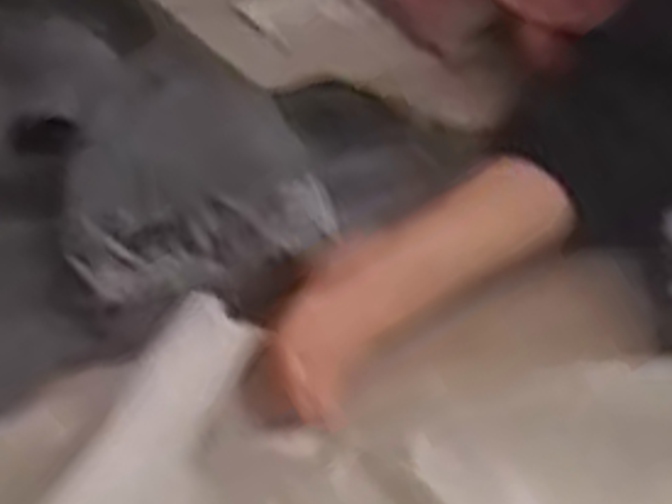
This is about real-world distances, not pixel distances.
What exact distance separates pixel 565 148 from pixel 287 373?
0.372 metres

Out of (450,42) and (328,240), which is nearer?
(328,240)

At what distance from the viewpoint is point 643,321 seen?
125.6 cm

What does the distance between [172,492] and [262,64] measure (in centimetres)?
63.3

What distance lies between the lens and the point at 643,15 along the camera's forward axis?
1331 mm

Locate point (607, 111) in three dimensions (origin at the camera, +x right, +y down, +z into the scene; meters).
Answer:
(0.211, -0.110, 1.288)

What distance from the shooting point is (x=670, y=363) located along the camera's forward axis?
1.064 meters

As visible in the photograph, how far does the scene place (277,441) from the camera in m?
1.012

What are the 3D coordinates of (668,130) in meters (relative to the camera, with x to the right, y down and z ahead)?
(0.254, -0.093, 1.267)

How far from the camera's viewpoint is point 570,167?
4.212 feet

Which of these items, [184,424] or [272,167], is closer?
[184,424]

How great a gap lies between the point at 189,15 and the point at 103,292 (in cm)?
45.1

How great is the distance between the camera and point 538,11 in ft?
4.964

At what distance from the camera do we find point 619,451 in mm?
1019

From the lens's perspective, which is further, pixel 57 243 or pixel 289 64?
pixel 289 64

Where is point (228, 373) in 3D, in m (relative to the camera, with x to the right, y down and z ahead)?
(-0.067, 0.076, 1.020)

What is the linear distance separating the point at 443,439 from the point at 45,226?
350 millimetres

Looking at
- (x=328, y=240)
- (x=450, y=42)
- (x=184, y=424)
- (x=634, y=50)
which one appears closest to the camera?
(x=184, y=424)

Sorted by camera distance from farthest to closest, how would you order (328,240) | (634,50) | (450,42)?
(450,42), (634,50), (328,240)

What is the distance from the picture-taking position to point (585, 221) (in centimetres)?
127.5

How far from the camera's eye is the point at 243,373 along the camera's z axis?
1.024m

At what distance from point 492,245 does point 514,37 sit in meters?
0.374

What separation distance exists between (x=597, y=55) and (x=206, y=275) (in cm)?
39.4
